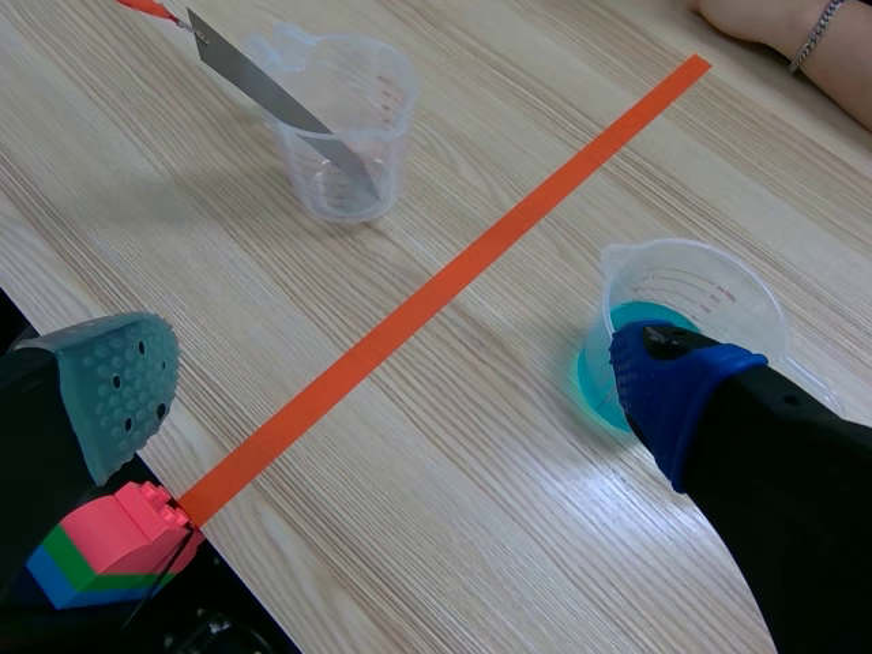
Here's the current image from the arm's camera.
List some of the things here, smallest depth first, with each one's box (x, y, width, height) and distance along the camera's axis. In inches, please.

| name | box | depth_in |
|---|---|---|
| metal spatula | [188, 10, 191, 189] | 10.1 |
| orange tape strip | [180, 56, 530, 470] | 11.8 |
| blue liquid | [578, 301, 121, 130] | 12.1 |
| silver chain bracelet | [789, 0, 58, 74] | 16.8 |

